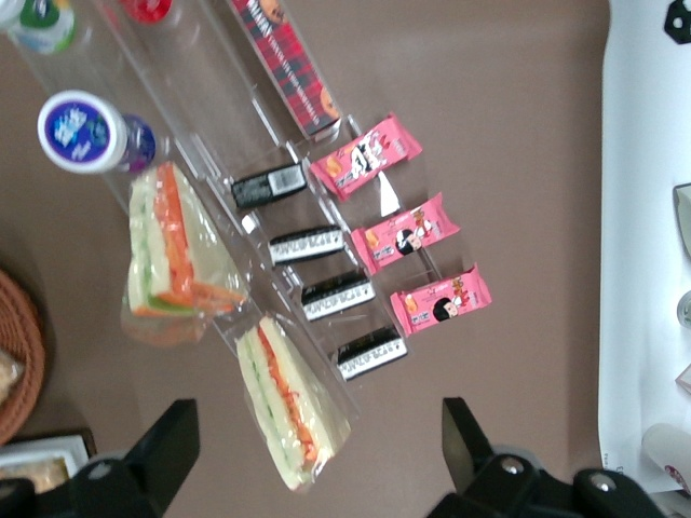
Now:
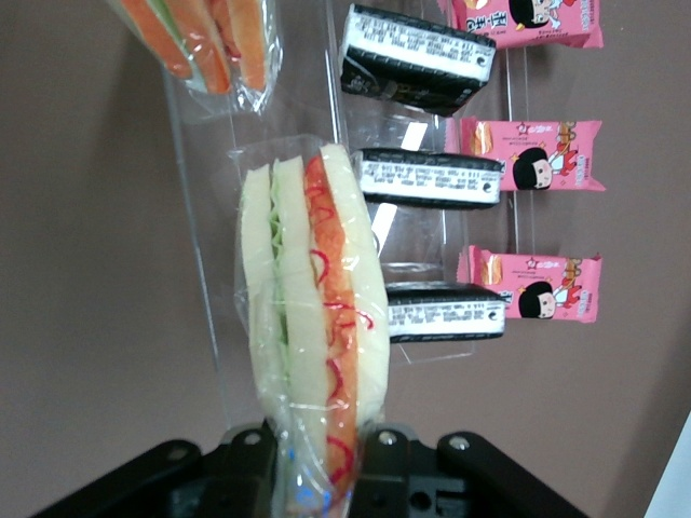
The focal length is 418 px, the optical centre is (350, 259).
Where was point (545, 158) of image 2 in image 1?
[412, 232]
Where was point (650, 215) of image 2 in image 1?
[513, 212]
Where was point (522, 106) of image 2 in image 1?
[398, 188]
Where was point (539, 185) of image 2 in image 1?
[415, 248]
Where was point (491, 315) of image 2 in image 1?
[397, 347]
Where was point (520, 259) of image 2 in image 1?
[423, 291]
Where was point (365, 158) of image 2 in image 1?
[303, 304]
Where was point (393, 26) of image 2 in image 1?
[290, 243]
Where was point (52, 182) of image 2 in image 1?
[159, 348]
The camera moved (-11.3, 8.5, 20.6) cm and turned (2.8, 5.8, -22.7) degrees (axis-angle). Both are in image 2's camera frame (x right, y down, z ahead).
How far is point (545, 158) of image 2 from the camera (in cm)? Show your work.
Same point in image 1: (412, 232)
Lens distortion: small
Corrected for the turn = (412, 232) rotated by (-2.8, -5.8, 22.7) degrees = (372, 270)
Shift in x = 372 - 545 = -173 px
Pixels from centre = 372 - 350 = 22 px
Depth = (focal length * move right - pixels from centre * move ahead) / shift = (418 * (-11.3) - 22 * 20.6) / (-173) = (-4723.4 - 453.2) / (-173) = -5176.6 / (-173) = 29.9 cm
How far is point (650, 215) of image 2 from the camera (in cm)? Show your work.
Same point in image 1: (513, 212)
Lens distortion: small
Corrected for the turn = (513, 212) rotated by (-2.8, -5.8, 22.7) degrees = (468, 289)
Shift in x = 468 - 650 = -182 px
Pixels from centre = 468 - 350 = 118 px
Depth = (focal length * move right - pixels from centre * move ahead) / shift = (418 * (-11.3) - 118 * 20.6) / (-182) = (-4723.4 - 2430.8) / (-182) = -7154.2 / (-182) = 39.3 cm
